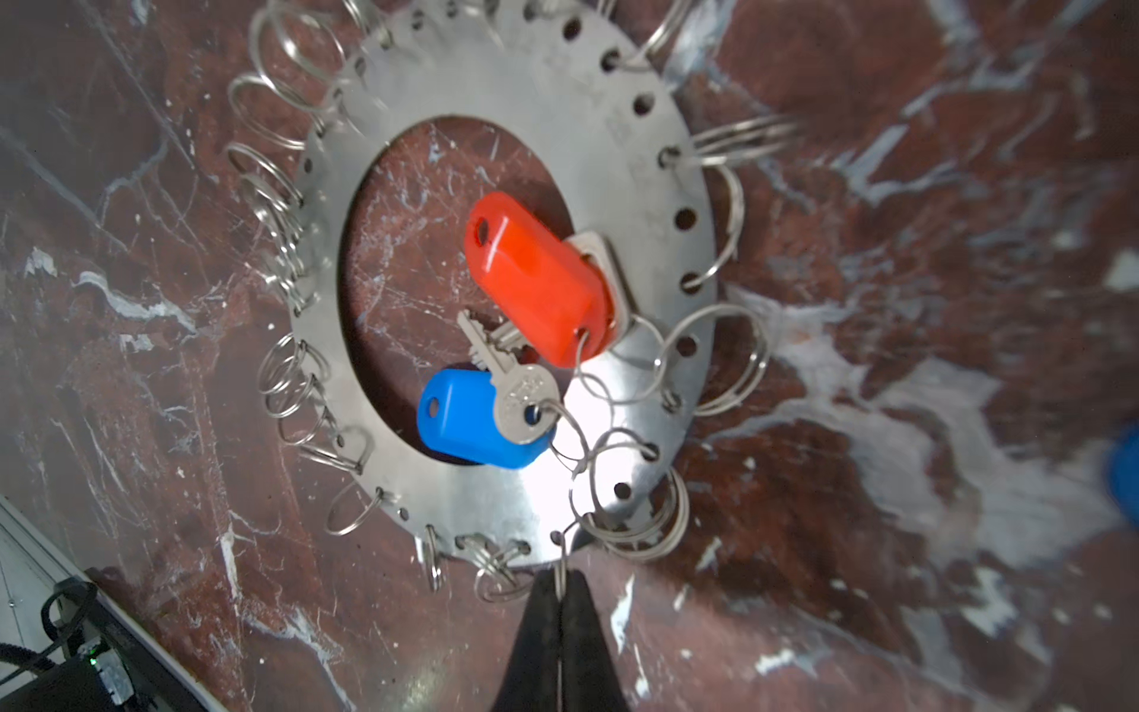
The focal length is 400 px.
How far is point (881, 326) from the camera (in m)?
0.07
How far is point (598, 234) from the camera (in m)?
0.09
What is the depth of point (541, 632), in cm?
7.1
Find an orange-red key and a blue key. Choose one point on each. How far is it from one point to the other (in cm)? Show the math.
Orange-red key: at (535, 283), depth ≈ 8.8 cm
Blue key: at (469, 425), depth ≈ 10.8 cm
Gap in the image plane ≈ 3.7 cm
Depth gap = 10.8 - 8.8 = 2.0 cm
Distance = √(gap in the image plane² + depth gap²) = √(3.7² + 2.0²) = 4.2 cm
